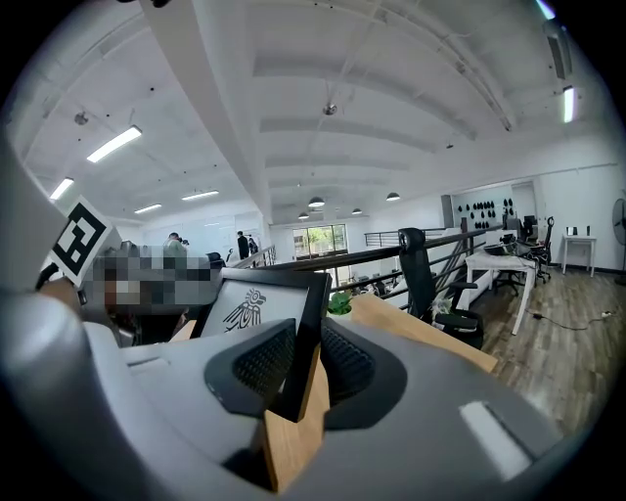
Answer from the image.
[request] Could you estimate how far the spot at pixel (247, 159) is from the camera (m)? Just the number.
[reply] 1.651
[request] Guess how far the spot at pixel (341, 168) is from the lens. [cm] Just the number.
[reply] 492.7
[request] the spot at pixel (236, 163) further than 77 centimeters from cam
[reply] yep
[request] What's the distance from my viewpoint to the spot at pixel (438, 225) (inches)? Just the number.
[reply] 177.4
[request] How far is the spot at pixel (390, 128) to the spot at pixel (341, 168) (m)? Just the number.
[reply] 2.244
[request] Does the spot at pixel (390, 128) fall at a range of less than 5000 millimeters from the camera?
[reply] yep
